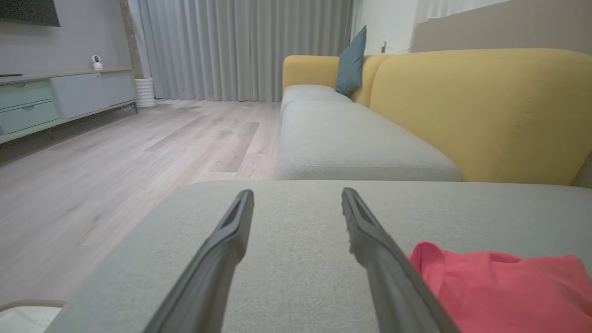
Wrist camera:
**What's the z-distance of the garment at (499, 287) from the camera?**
around 0.19 meters

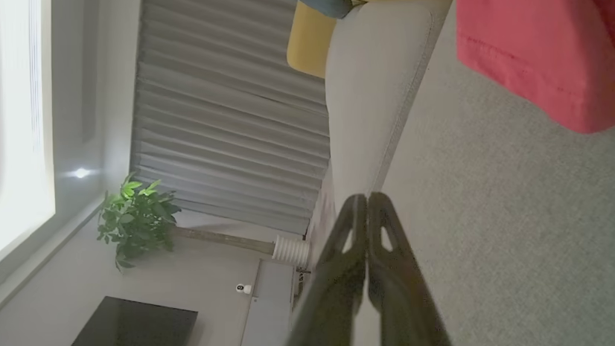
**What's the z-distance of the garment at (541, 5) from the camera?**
around 0.13 meters

